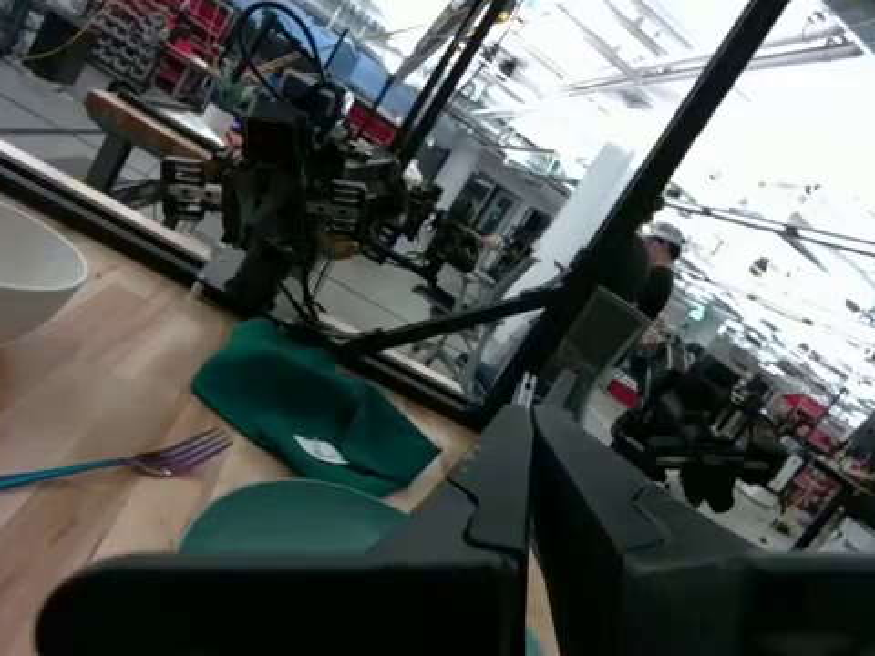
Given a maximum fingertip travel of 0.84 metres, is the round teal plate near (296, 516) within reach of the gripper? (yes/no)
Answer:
yes
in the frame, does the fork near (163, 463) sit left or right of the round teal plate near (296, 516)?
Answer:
left
